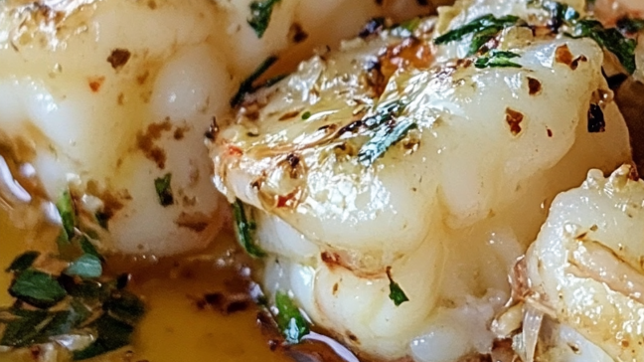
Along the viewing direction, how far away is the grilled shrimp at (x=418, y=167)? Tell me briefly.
That's 19.3 cm.

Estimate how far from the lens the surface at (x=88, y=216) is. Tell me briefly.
The camera is 21.4 cm from the surface at (x=88, y=216).

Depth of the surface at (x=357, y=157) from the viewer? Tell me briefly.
Depth: 19.5 cm.

